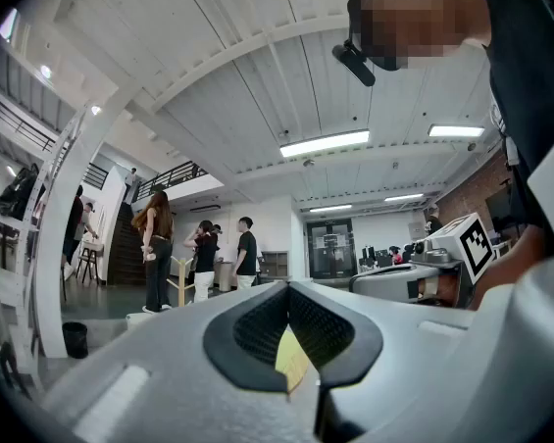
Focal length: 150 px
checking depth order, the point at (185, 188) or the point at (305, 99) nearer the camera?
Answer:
The point at (305, 99)
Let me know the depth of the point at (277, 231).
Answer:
13.4 feet
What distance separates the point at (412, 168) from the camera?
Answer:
8.9 feet
